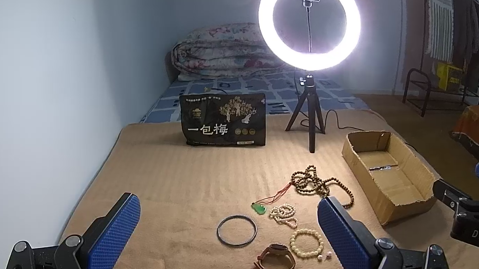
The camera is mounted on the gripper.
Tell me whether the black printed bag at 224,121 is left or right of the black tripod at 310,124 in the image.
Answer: left
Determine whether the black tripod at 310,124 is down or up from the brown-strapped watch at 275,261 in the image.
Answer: up
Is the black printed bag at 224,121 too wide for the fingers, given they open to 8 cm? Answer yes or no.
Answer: yes
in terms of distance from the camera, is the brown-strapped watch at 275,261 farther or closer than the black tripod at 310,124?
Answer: closer
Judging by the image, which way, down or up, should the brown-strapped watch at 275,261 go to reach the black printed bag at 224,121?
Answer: up
